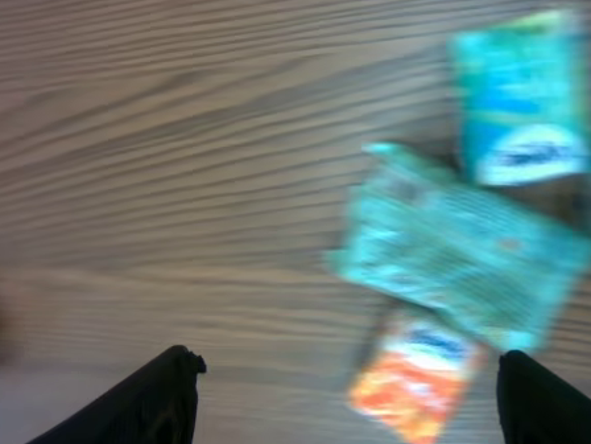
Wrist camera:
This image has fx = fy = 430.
From the viewpoint of someone facing the lens, which side is the orange packet at (409, 386) on when compared to the teal packet at (524, 144), left or right? Format: JSON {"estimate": "right"}
If the orange packet at (409, 386) tows the teal packet at (524, 144) behind it, which way is the pair heading in the image, left or right? Format: JSON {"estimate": "left"}
